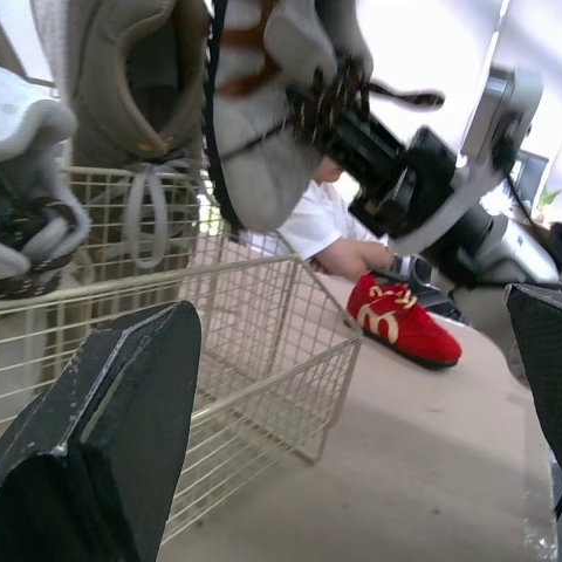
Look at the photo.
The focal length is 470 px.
What's the biggest dimension of the red shoe? Answer in a sentence.
Measured along its longest side, the red shoe is about 15.4 cm.
Any idea how wide the red shoe is? Answer in a sentence.
The span of the red shoe from edge to edge is 6.5 cm.
what depth is the basket at (25, 336) at
Answer in a sentence.
The camera is separated from the basket at (25, 336) by 17.7 cm.
